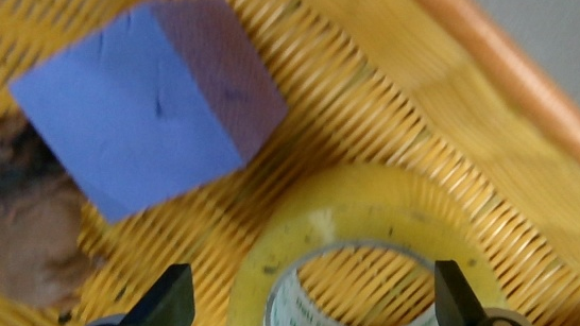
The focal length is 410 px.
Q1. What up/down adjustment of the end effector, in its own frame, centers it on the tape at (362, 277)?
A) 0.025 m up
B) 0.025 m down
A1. B

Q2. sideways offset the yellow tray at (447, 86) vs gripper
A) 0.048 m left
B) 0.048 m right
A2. B

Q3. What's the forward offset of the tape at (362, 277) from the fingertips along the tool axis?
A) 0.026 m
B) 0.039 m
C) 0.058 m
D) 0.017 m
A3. B

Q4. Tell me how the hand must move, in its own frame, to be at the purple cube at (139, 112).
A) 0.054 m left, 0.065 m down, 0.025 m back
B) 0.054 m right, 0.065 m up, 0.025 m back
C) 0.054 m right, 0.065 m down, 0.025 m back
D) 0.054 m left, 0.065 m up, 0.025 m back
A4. D

